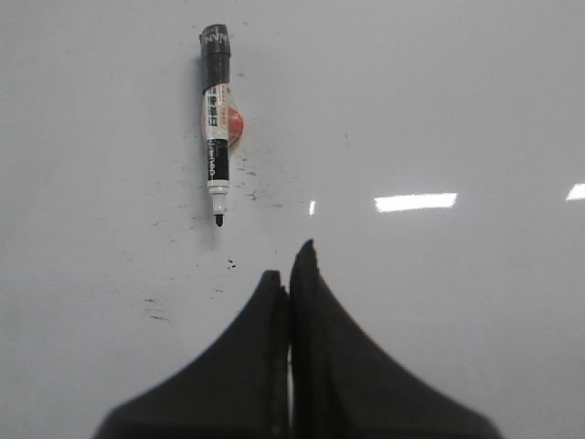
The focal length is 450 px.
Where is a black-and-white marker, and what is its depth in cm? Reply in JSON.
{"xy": [217, 120], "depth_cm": 30.5}
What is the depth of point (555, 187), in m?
0.33
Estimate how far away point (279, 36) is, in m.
0.34
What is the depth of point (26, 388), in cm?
30.8
